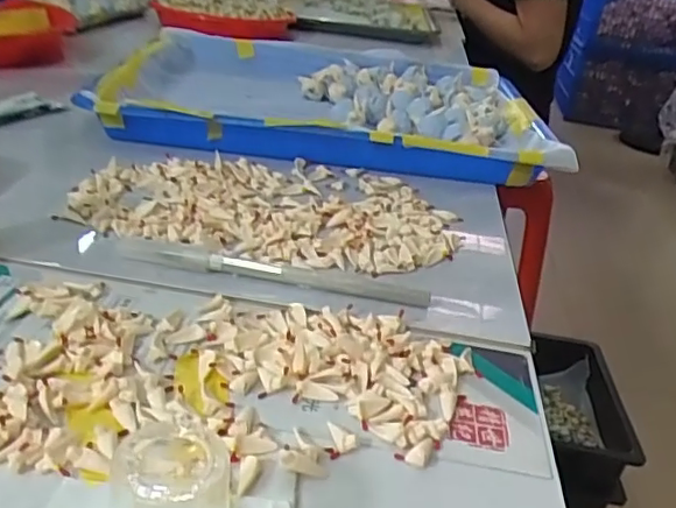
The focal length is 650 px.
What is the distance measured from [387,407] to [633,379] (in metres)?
2.12

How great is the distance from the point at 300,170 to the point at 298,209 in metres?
0.07

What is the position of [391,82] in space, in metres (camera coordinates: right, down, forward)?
(0.046, -0.148, 0.563)

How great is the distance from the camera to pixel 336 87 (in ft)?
1.81

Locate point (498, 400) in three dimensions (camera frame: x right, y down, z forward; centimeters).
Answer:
(6.1, 5.6, 24.9)

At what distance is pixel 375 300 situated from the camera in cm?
29.6

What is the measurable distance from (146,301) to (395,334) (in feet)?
0.36

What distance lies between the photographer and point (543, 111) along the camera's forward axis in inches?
60.69

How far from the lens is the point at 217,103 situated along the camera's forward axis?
0.54 meters

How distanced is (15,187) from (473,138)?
302 millimetres

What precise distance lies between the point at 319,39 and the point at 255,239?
64.6 centimetres

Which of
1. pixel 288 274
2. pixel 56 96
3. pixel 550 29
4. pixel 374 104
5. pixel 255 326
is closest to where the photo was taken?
pixel 255 326

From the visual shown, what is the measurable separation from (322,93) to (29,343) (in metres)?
0.38

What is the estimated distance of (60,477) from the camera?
0.19 meters

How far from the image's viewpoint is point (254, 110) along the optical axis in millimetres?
538

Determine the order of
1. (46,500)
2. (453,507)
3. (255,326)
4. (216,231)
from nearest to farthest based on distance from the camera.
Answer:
(46,500), (453,507), (255,326), (216,231)

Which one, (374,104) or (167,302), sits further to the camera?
(374,104)

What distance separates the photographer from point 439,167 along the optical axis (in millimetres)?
433

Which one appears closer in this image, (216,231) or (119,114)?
(216,231)

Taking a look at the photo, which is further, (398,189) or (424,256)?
(398,189)

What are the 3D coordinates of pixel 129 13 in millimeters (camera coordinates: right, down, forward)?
(-260, -301, 817)

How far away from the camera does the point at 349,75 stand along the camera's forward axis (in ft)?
1.88

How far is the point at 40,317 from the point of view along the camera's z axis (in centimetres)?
26.0
